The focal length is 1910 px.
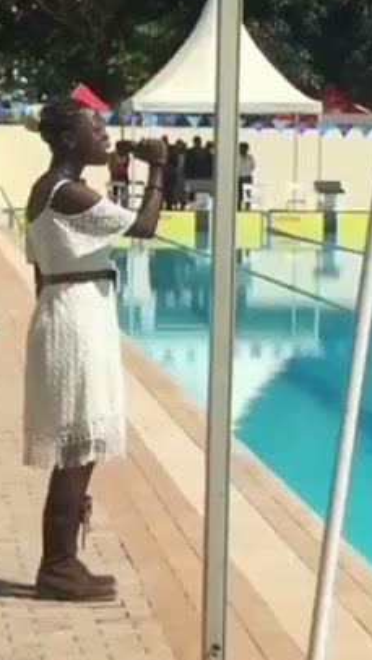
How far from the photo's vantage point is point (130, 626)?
650 cm

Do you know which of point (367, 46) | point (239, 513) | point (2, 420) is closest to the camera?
point (239, 513)

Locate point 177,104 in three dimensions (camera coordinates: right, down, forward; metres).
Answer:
(-0.12, -3.41, 28.83)

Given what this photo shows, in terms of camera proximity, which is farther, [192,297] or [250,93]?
[250,93]

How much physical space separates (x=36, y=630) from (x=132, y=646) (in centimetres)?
41

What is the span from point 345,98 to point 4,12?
10.6m

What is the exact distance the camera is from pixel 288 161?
39267 millimetres

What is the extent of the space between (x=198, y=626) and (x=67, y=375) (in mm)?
961

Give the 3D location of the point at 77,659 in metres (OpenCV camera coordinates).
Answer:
(-0.35, 1.05, 6.08)

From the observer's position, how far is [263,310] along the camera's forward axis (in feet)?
72.1

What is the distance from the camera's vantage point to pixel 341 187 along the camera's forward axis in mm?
36349

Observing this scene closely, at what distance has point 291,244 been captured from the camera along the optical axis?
30.4 m

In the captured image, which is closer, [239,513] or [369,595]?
[369,595]

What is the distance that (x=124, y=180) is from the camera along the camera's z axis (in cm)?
3218

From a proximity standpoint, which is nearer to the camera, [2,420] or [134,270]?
[2,420]

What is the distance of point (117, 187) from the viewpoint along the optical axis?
1254 inches

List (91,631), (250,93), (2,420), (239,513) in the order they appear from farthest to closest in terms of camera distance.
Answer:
(250,93), (2,420), (239,513), (91,631)

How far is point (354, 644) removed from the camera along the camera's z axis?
21.1 ft

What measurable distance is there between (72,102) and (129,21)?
5066cm

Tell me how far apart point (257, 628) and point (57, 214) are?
157 centimetres

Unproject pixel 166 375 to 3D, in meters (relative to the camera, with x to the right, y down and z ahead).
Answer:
(-0.14, 0.32, 13.58)

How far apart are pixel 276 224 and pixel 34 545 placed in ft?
78.8

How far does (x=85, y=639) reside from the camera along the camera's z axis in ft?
20.8
